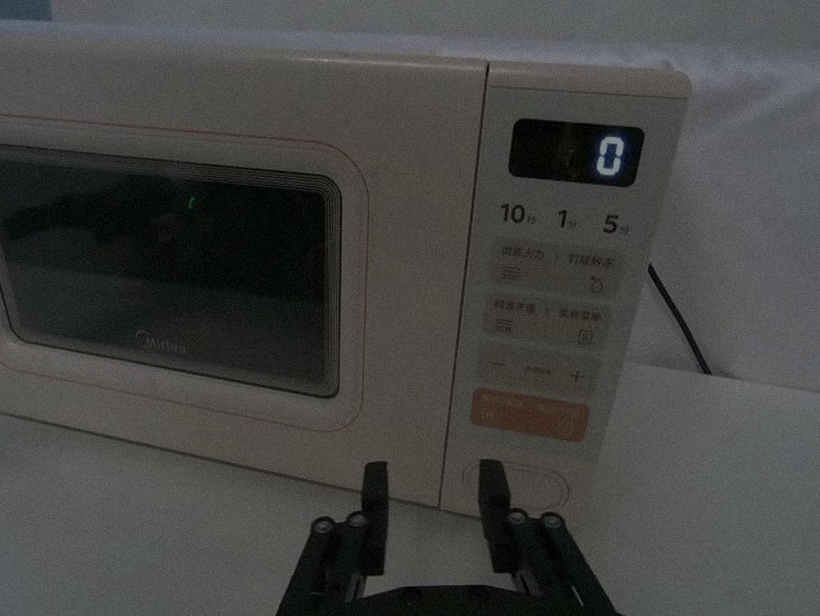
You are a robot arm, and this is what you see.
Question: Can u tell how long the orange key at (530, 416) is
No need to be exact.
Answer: Approx. 6 centimetres.

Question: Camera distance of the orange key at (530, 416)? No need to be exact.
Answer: Approx. 26 centimetres.

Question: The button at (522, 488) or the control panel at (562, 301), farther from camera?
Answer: The button.

